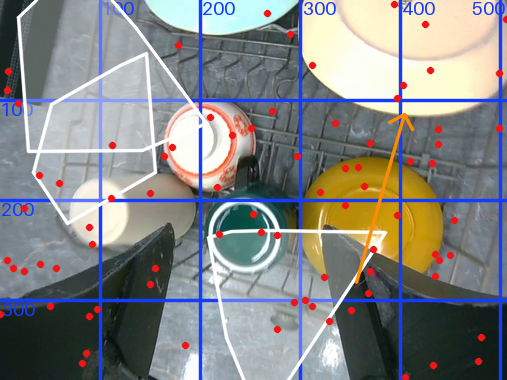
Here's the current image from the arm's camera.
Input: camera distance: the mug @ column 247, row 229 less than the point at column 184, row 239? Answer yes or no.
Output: yes
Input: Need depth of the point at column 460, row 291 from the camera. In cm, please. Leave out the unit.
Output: 7.4
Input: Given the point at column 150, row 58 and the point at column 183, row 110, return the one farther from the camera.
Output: point at column 150, row 58
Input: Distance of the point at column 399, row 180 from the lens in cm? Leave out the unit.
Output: 32.0
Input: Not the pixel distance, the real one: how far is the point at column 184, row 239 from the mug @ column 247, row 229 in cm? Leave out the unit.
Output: 15.3
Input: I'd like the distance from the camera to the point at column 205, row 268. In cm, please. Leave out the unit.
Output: 39.5
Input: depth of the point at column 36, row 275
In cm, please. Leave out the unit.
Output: 48.5
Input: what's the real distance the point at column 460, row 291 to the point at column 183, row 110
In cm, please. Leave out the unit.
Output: 32.4
